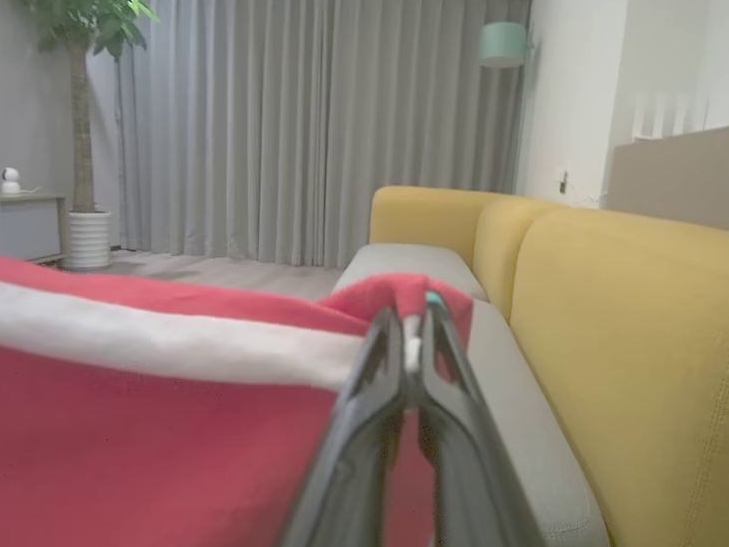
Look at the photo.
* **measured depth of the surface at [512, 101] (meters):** 3.60
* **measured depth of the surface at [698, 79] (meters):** 1.61
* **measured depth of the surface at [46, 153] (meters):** 3.21
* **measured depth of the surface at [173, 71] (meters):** 3.80
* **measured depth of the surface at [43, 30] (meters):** 3.00
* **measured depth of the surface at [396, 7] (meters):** 3.58
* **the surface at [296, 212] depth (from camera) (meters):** 3.89
